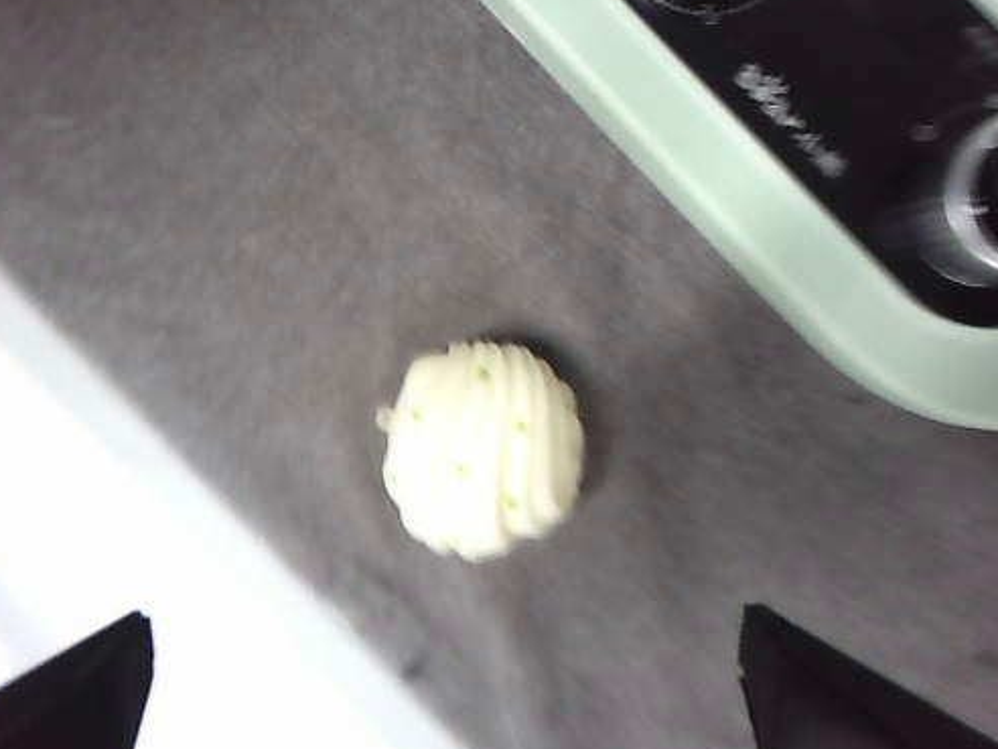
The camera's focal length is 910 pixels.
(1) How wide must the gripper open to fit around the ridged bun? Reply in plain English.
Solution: Around 54mm across.
